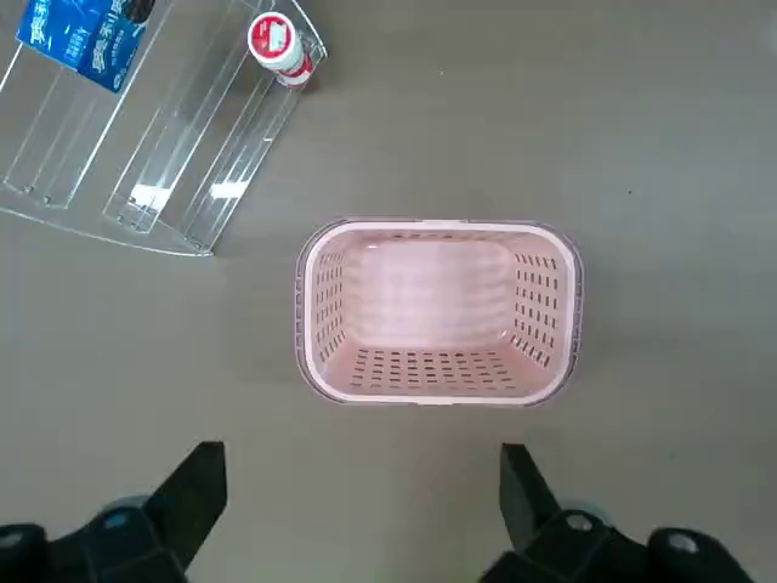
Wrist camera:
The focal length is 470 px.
Sideways, where's the blue packet at (78, 37) compared to the fingertips (millimetres)?
Answer: left 249 mm
how far forward must the claw go to be level with the blue packet at (78, 37)
(Unit: millimetres)
Answer: 249 mm
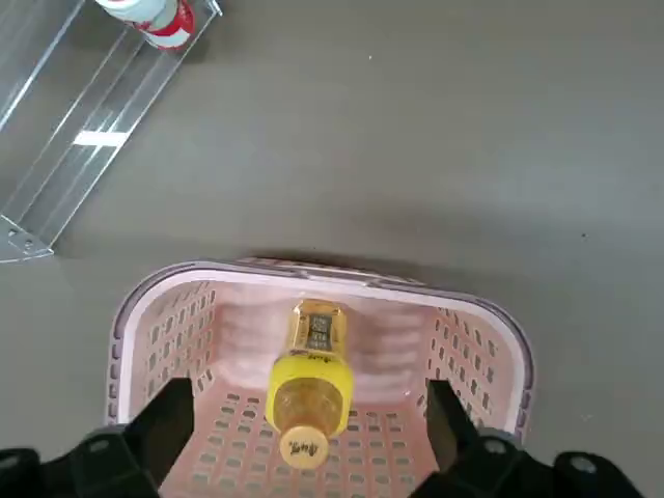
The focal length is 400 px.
Sideways, where's the yellow drink at (307, 379) compared to the fingertips (millimetres)?
Answer: left 12 mm
how far forward must the claw go to be level with the yellow drink at (307, 379)
(Unit: millimetres)
Answer: 113 mm
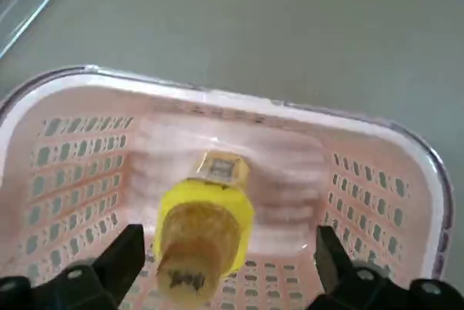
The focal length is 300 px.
Sideways, where's the slim all-yellow plastic bottle at (201, 235) compared to the fingertips (millimetres)?
Answer: left 15 mm
